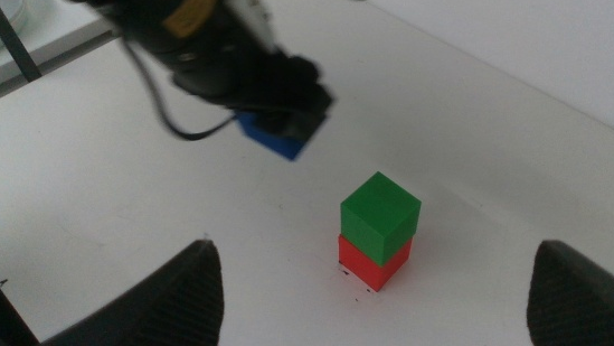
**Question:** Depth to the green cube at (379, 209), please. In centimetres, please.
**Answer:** Estimated at 42.1 cm.

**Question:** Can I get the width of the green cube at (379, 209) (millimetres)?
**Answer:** Roughly 66 mm.

